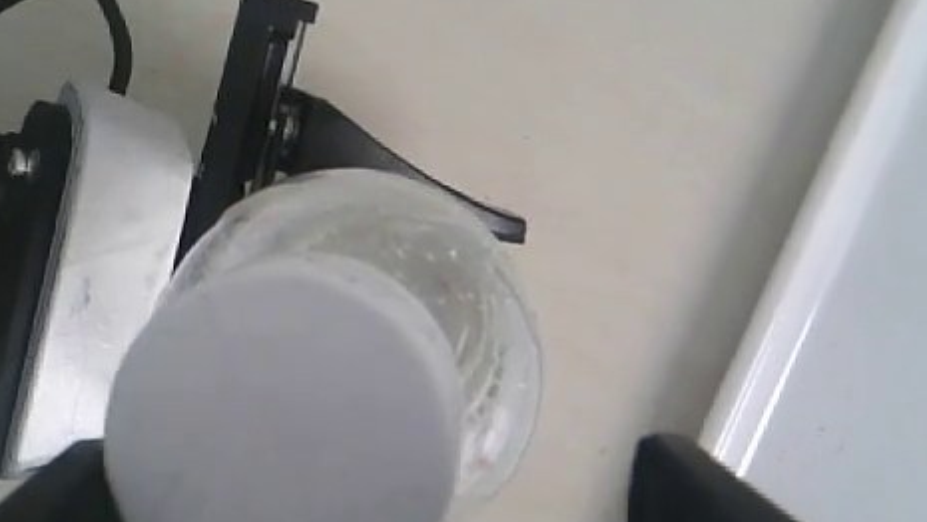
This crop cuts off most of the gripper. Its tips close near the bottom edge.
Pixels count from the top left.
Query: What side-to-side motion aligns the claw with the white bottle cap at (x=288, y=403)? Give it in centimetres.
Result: left 1.0 centimetres
